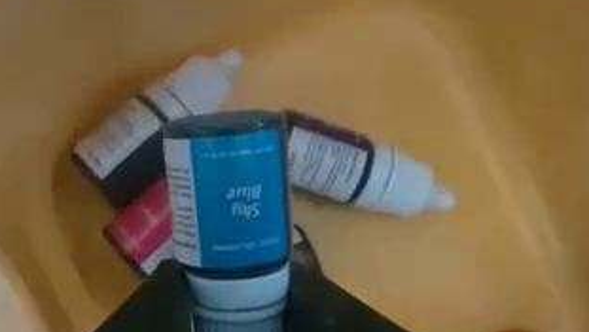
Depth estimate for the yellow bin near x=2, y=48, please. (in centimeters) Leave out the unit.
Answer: 9.7
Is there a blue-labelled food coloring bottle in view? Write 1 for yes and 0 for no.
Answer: 1
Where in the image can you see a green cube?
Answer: Not in frame.
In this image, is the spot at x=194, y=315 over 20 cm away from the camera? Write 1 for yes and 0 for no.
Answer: 0
